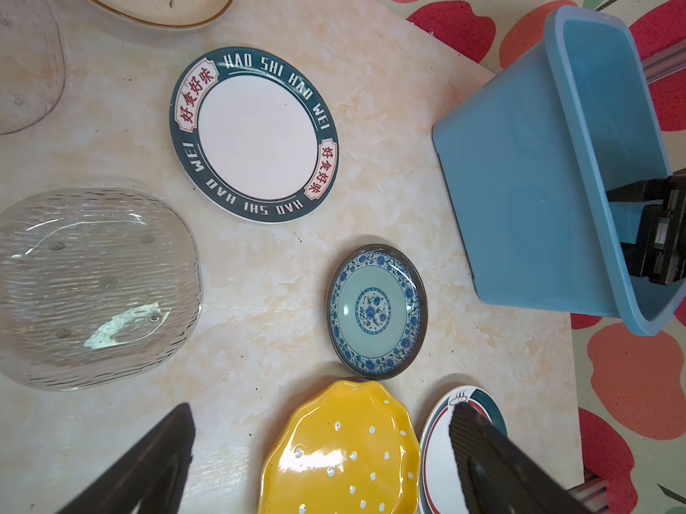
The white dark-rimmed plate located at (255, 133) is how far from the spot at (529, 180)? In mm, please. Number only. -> 333
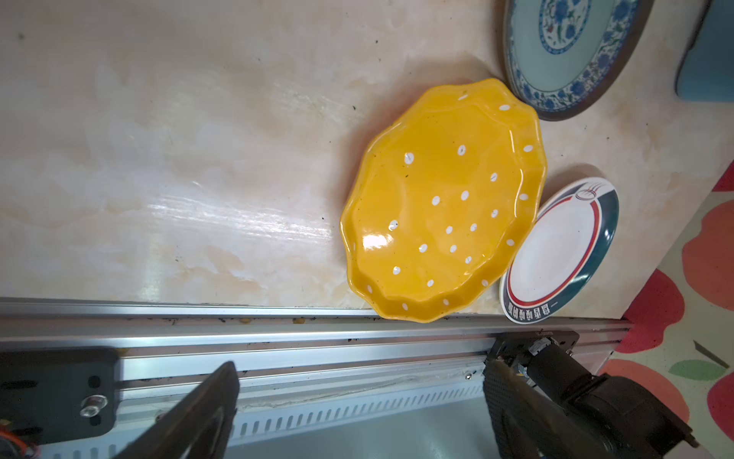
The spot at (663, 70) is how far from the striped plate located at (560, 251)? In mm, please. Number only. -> 202
